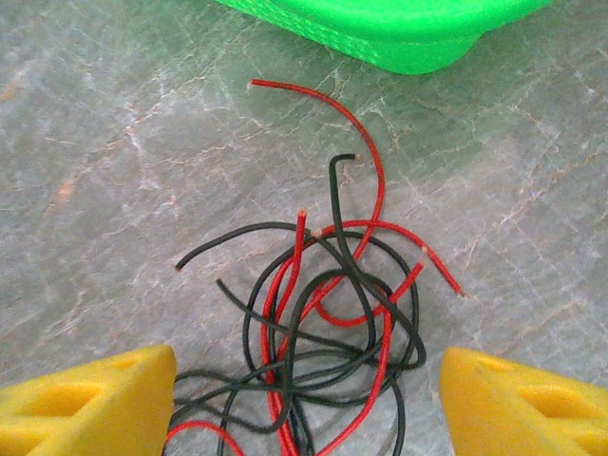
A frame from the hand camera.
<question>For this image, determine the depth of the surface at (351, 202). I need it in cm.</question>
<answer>Roughly 20.3 centimeters.</answer>
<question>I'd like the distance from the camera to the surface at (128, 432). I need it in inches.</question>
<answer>Roughly 2.8 inches.</answer>
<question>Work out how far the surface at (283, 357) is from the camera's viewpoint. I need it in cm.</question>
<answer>Roughly 19.4 centimeters.</answer>
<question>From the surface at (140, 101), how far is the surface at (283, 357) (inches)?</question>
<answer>Roughly 7.4 inches.</answer>
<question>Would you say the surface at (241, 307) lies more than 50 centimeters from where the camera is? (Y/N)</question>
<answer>N.</answer>
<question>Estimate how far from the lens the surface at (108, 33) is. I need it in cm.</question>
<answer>Roughly 26.0 centimeters.</answer>
